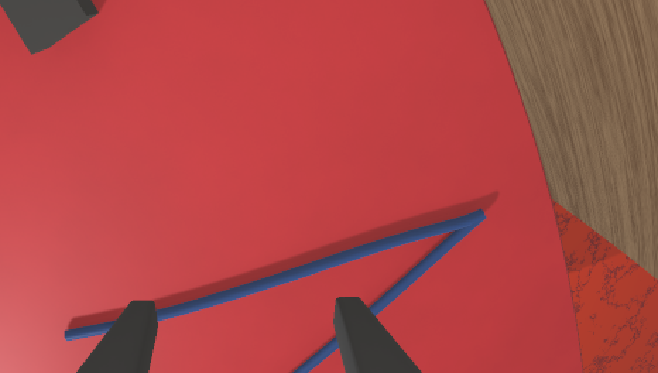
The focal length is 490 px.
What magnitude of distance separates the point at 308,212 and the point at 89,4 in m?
0.14

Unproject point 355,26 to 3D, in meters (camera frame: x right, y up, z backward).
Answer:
(0.013, 0.070, -0.207)

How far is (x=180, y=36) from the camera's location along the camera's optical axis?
0.19 meters

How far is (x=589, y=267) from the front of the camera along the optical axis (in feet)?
4.77

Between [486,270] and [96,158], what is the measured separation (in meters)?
0.22

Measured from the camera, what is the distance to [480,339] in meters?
0.30

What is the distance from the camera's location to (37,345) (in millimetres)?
236

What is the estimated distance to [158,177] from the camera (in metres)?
0.21

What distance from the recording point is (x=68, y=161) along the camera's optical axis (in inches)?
7.93

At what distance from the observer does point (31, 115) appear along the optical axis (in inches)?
7.45

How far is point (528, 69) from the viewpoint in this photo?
0.92 m

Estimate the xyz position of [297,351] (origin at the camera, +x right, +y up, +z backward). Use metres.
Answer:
(-0.016, -0.095, -0.271)

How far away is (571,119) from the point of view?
859mm

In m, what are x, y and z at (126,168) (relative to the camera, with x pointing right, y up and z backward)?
(-0.092, 0.007, -0.209)

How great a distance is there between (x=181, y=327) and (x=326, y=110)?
138 mm
